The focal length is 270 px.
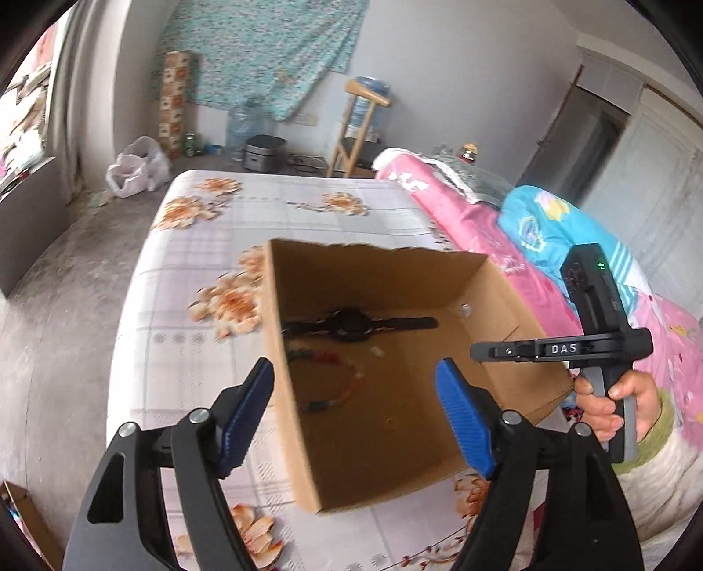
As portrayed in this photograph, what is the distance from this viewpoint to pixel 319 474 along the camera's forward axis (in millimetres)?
210

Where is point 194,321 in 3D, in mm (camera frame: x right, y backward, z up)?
(-176, -265, -30)

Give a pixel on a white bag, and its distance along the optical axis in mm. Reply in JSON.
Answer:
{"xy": [136, 171], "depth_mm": 992}

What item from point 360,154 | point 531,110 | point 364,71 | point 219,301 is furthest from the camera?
point 531,110

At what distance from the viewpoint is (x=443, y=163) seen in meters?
0.80

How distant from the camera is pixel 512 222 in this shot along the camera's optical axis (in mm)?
671

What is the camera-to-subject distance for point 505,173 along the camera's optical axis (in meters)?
2.02

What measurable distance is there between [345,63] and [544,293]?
175.6 centimetres

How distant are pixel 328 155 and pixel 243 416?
6.649 feet

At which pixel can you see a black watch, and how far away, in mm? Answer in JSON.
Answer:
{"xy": [352, 325], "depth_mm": 323}

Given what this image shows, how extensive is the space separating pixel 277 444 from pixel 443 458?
17.8 cm

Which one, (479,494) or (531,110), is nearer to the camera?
(479,494)

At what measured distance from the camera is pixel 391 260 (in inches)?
11.65

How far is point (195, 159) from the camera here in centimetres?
142.8

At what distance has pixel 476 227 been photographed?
606 millimetres

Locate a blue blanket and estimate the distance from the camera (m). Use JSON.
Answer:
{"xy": [554, 229], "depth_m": 0.619}

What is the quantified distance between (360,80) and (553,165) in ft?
6.59

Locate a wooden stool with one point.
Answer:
(356, 128)

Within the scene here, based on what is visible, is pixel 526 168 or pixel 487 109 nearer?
pixel 487 109

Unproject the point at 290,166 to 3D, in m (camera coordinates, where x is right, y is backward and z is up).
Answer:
(-0.414, -1.643, 0.857)

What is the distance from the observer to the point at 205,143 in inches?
59.34

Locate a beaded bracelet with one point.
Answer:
[328, 357]

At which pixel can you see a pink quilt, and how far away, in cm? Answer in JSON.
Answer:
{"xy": [462, 220], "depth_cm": 61.3}
